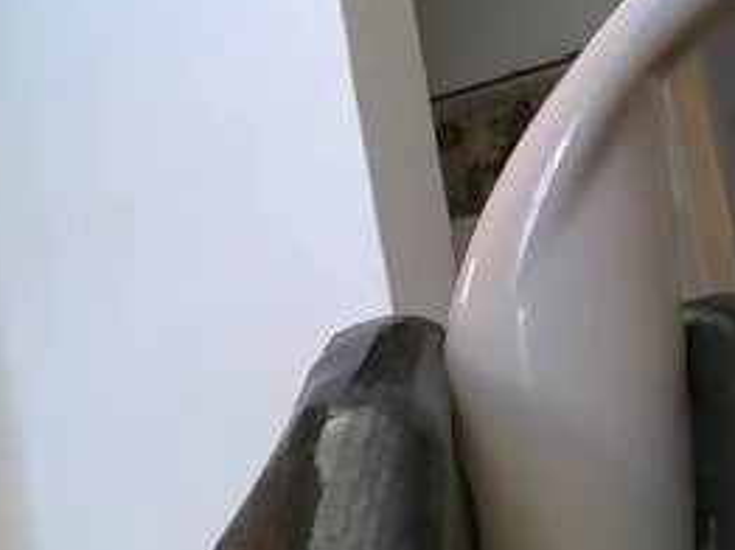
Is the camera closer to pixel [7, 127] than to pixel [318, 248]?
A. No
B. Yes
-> A. No
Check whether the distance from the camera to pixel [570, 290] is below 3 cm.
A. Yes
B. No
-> B. No
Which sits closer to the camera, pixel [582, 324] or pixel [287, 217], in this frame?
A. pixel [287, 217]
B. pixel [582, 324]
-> B. pixel [582, 324]
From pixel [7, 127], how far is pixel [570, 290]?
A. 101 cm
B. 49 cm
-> A. 101 cm
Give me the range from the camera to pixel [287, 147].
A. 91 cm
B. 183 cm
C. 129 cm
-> A. 91 cm
